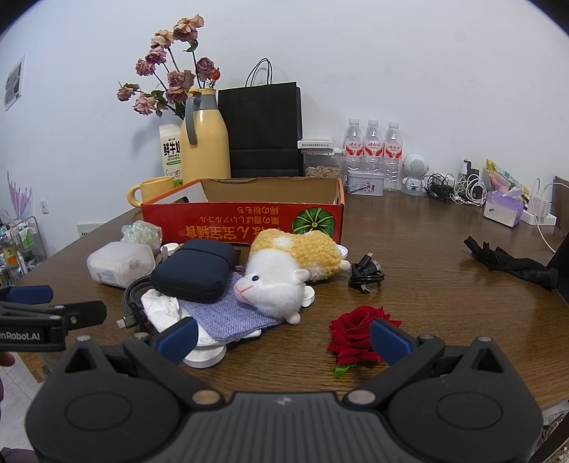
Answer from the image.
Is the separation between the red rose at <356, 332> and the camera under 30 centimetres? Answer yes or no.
yes

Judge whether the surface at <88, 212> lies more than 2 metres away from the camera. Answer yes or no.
no

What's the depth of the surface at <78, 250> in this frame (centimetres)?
I'd say 41.7 centimetres.

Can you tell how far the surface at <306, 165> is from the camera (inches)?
About 28.8 inches from the camera.

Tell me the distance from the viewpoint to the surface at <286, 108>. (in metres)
The depth is 0.666 metres.

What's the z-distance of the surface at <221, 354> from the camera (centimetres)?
19.7 centimetres.

